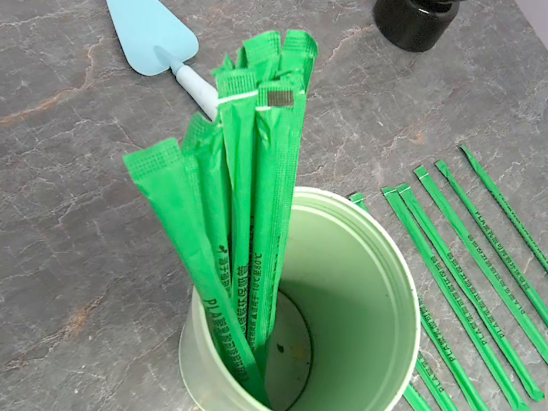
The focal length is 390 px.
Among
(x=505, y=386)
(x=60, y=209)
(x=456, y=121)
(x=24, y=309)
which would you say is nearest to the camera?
(x=24, y=309)

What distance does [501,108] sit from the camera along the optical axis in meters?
0.518

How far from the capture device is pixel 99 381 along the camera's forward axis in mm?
270

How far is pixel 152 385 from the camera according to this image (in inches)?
10.92

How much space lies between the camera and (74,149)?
1.118 feet

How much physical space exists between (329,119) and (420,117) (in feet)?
0.386

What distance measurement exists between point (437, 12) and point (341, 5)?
11.3 centimetres

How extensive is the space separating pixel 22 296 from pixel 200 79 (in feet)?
0.756

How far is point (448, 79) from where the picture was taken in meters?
0.514

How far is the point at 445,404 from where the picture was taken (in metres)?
0.328

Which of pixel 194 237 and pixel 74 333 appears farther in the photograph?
pixel 74 333

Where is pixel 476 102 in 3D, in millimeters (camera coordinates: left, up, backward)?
(-254, 119, -510)

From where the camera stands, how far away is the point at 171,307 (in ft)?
1.000

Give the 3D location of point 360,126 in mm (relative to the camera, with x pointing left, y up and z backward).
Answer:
(-93, 78, -438)

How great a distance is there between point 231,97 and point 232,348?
0.088 meters

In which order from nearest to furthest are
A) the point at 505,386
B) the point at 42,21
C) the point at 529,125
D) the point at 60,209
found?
1. the point at 60,209
2. the point at 505,386
3. the point at 42,21
4. the point at 529,125

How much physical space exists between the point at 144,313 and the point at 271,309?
0.542ft

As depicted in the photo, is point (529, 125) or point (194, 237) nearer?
point (194, 237)

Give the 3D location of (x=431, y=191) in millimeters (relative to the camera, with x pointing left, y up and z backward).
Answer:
(-168, 12, -425)

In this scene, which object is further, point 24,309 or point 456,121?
point 456,121

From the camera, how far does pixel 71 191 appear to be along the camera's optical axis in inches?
12.76

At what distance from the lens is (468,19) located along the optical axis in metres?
0.578

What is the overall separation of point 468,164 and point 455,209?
63 mm
